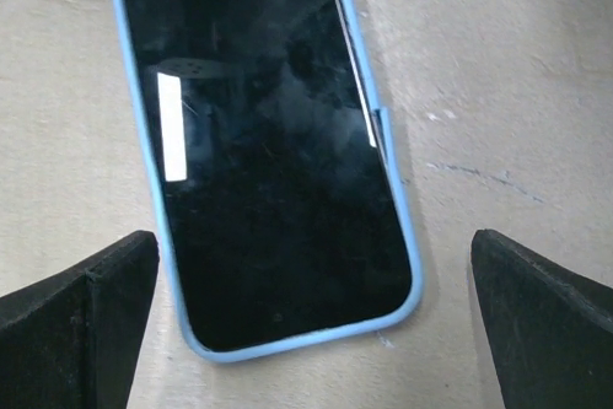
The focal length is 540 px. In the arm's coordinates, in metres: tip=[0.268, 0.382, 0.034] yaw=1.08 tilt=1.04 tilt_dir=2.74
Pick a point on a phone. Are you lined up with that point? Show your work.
Phone: pixel (285, 232)
Spot straight below the gripper: (323, 242)
Error right in the picture ≈ -0.012 m
Error up in the picture ≈ 0.004 m
Picture right, in the arm's axes = (cos(yaw), sin(yaw)) = (cos(1.08), sin(1.08)) = (0.471, 0.882)
Picture up, in the arm's axes = (-sin(yaw), cos(yaw)) = (-0.882, 0.471)
Move = error right × picture right + error up × picture up = -0.012 × (0.471, 0.882) + 0.004 × (-0.882, 0.471) = (-0.009, -0.009) m
Target = tip + move = (0.268, 0.382) + (-0.009, -0.009) = (0.259, 0.373) m
Distance to move = √((-0.009)² + (-0.009)²) = 0.013 m
Lined up (within 0.02 m)? 0.013 < 0.02, so yes
